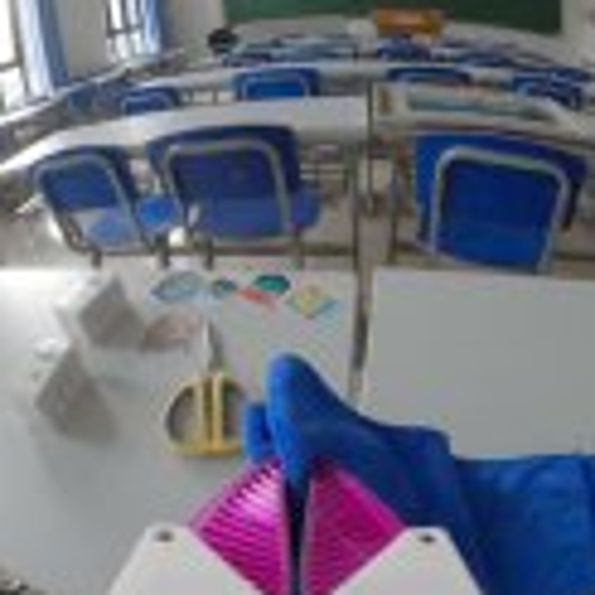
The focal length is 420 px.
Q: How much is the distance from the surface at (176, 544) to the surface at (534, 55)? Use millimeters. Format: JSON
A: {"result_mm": 4196}
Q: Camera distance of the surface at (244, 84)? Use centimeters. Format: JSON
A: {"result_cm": 173.8}
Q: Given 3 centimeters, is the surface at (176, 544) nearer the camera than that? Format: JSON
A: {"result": false}
